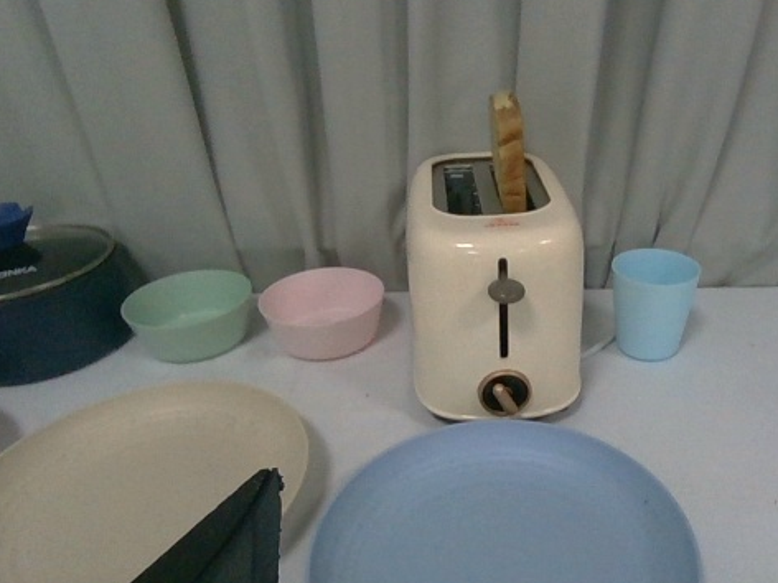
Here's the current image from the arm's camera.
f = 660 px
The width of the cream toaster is 126 mm.
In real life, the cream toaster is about 187 mm long.
